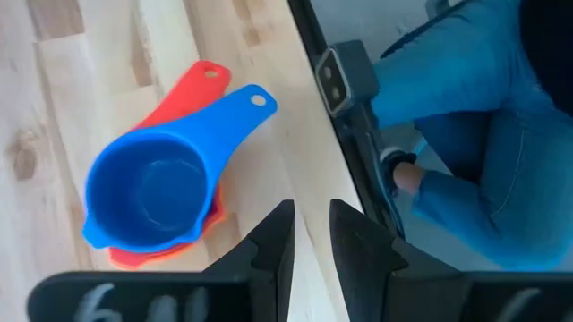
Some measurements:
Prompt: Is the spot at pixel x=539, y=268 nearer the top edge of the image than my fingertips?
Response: no

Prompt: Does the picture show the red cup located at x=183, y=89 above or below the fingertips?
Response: above

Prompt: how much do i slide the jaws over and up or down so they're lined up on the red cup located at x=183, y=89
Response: 8.2cm to the left, 3.5cm up

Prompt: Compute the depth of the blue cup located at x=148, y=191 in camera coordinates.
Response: 20.7cm

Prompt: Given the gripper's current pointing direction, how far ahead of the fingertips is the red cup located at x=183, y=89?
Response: 10.5cm

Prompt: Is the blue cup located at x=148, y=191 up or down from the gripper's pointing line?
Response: down

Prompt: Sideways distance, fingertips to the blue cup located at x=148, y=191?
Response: 11.1cm to the left

